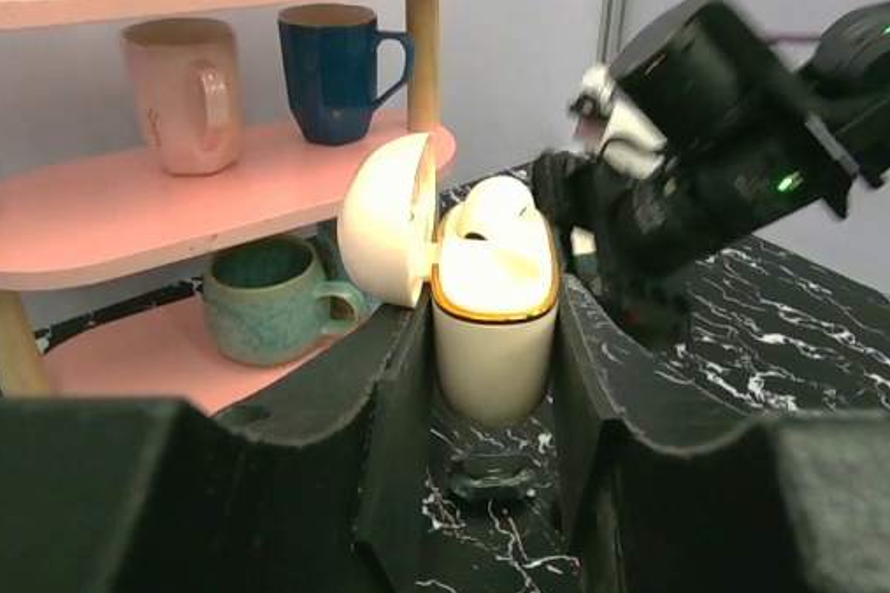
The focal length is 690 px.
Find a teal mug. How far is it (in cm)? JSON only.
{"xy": [271, 297], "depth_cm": 55.5}
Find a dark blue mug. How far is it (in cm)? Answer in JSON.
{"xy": [329, 39], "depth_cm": 55.6}
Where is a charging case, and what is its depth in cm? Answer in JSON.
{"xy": [488, 262], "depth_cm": 12.2}
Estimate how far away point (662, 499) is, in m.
0.050
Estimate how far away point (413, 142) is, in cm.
12.8
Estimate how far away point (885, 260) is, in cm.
84.3
